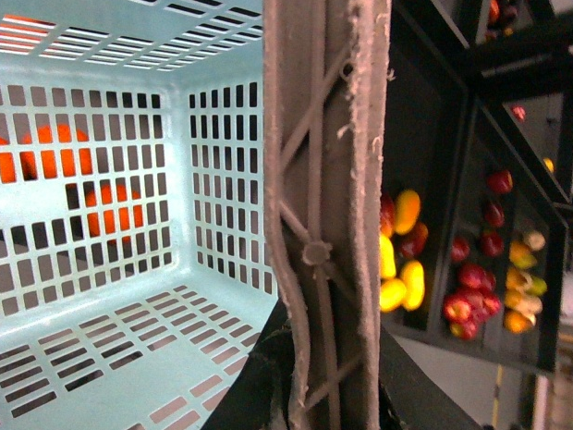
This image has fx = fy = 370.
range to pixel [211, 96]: 319 millimetres
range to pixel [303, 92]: 70 millimetres
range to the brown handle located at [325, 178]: 72 millimetres
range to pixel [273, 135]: 70 millimetres
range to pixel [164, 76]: 321 millimetres
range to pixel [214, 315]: 324 millimetres
